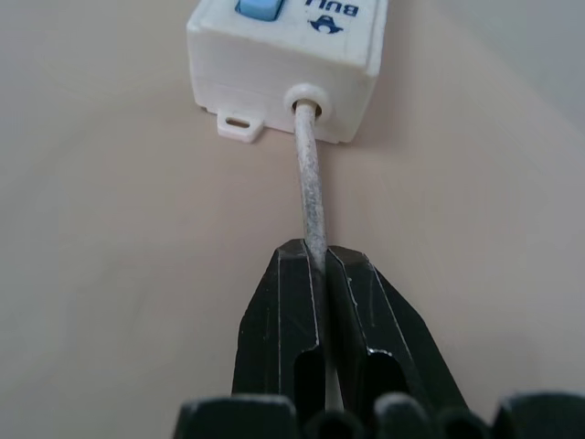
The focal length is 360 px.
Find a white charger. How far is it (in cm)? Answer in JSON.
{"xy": [262, 55], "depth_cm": 11.7}
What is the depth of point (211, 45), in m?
0.118
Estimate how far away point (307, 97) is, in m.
0.122
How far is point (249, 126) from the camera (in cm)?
14.0
